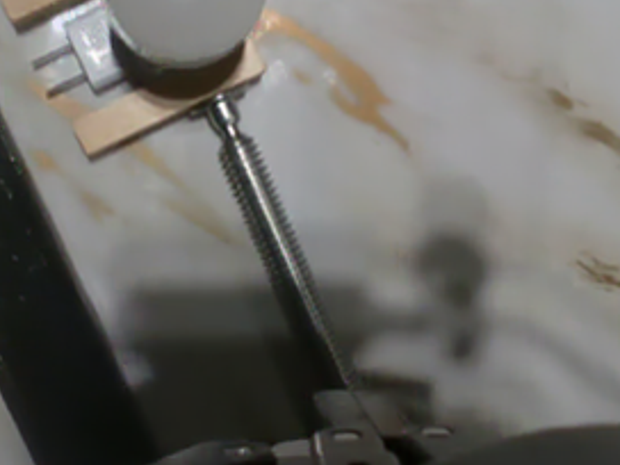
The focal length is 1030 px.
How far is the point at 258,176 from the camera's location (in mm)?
408

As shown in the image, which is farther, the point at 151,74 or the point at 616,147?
the point at 616,147

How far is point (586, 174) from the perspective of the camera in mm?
433

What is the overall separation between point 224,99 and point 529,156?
0.126 metres

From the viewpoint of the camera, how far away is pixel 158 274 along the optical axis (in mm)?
411

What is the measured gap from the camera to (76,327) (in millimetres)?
398

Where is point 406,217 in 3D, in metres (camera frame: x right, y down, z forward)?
(0.039, -0.006, 0.424)

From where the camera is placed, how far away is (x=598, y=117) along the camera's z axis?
1.414ft

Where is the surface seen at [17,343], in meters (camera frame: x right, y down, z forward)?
(-0.114, 0.043, 0.394)

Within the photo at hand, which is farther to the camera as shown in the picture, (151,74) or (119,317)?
(119,317)

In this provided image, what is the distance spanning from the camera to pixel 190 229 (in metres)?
0.411

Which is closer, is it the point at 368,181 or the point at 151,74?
the point at 151,74

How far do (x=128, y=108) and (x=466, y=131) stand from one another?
137mm

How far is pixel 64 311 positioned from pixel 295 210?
100 millimetres

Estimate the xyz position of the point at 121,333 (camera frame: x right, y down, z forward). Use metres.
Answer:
(-0.076, 0.041, 0.412)

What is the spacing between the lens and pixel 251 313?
0.418 meters

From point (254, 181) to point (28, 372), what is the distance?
4.57 inches

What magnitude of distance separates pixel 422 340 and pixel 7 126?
0.188 metres

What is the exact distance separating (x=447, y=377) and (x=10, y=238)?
0.185 m

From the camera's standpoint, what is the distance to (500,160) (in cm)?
42.7

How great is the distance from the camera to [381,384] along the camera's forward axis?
43.0 cm
